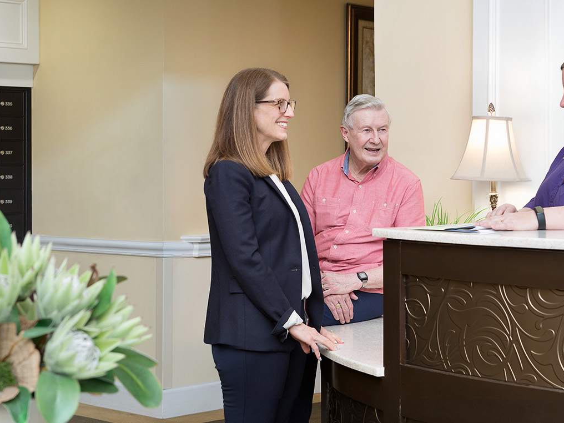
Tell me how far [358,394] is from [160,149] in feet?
8.60

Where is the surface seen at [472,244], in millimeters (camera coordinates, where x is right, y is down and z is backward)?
(493, 86, -1797)

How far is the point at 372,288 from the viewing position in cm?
260

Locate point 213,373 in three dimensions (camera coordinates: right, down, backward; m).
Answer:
(-0.44, 1.05, -4.57)

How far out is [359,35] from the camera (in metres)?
5.19

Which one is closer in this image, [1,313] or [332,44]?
[1,313]

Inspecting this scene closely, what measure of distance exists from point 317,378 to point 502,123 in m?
2.47

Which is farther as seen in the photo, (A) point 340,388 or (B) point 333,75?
(B) point 333,75

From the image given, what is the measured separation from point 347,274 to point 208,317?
0.60 metres

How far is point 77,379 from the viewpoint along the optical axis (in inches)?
32.7

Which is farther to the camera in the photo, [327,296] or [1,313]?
[327,296]

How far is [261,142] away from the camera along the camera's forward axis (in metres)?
2.26

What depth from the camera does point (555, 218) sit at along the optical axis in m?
1.90

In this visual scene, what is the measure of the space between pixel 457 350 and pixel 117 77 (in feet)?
10.9

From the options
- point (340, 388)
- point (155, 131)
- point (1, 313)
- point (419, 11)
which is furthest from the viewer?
point (155, 131)

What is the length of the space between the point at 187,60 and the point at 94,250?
139 centimetres

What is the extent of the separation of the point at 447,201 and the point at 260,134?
1.66 metres

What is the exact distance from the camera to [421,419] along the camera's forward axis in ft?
6.38

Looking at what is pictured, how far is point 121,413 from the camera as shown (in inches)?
177

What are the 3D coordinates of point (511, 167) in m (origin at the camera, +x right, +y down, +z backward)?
(1.05, -0.20, -3.15)

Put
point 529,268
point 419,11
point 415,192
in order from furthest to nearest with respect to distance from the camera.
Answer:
point 419,11
point 415,192
point 529,268

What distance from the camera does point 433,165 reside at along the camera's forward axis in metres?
3.66

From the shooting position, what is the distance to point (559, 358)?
5.45 feet
